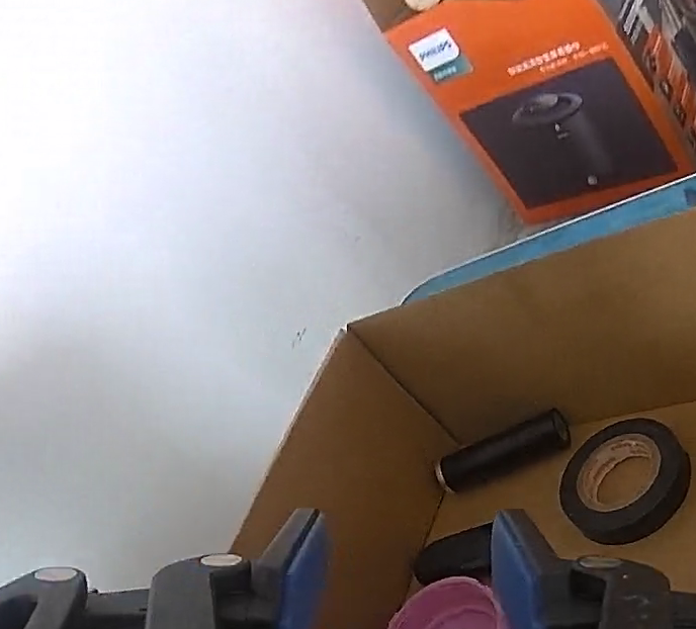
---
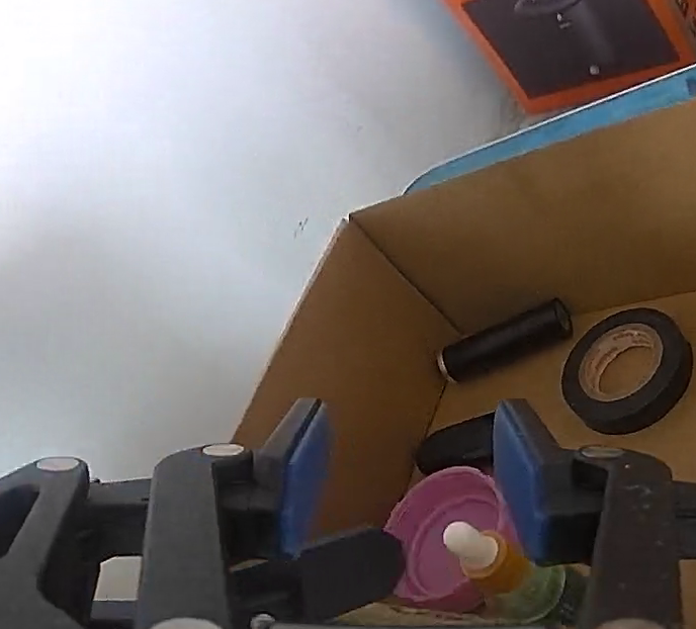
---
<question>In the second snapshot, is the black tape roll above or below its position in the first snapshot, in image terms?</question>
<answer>above</answer>
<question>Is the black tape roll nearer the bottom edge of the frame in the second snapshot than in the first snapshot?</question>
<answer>no</answer>
